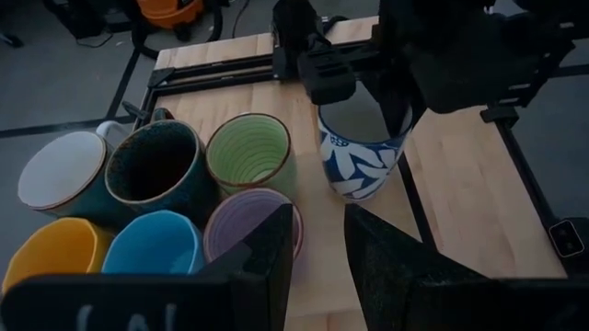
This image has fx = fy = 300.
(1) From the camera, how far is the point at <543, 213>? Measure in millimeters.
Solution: Looks like 457 mm.
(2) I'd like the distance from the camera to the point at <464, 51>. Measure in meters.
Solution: 0.180 m or so.
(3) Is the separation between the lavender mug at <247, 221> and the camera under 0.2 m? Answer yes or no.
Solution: No.
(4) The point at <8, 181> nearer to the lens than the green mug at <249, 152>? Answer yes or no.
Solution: No.
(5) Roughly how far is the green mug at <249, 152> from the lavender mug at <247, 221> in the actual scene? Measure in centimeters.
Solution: Somewhere around 7.8 cm.
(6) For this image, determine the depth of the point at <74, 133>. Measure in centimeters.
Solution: Its depth is about 32.7 cm.
